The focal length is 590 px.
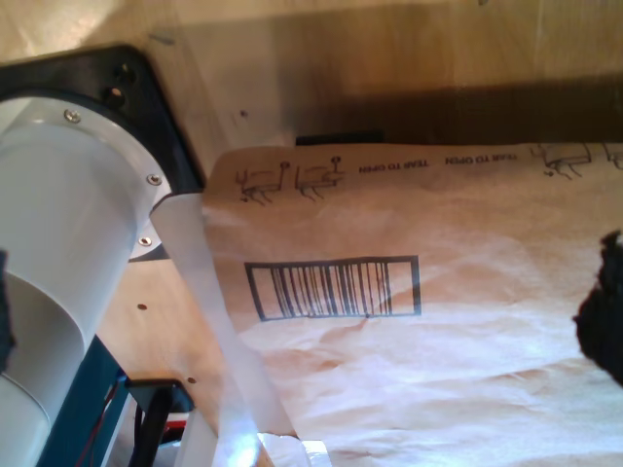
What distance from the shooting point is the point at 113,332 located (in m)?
0.475

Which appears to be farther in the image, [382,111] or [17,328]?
[382,111]

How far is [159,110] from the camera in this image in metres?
0.325

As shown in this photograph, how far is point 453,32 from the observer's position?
11.16 inches

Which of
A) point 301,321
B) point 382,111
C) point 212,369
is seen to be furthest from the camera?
point 212,369

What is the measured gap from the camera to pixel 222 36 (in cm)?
29.7

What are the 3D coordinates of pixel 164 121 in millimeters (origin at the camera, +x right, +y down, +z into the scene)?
(-80, -64, 329)

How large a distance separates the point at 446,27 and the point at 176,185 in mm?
178

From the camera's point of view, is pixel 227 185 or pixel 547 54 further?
pixel 547 54

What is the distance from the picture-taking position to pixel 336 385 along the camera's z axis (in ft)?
1.094

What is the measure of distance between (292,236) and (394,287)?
0.050 meters

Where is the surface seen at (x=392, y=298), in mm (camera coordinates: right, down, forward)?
(37, 27, 259)

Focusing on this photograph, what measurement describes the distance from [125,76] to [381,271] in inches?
6.79

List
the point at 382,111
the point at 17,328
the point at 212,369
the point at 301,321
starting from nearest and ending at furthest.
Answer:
1. the point at 17,328
2. the point at 301,321
3. the point at 382,111
4. the point at 212,369

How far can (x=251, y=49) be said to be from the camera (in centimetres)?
30.0

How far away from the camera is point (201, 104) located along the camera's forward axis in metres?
0.326

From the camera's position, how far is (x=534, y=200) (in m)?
0.229

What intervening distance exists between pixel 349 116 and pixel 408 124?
0.032 metres

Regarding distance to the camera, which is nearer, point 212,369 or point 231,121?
point 231,121

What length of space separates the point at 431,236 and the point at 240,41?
0.465 feet

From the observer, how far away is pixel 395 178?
0.236m

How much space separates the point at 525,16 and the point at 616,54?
0.162 feet

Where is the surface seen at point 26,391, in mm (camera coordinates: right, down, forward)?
(-112, 61, 238)
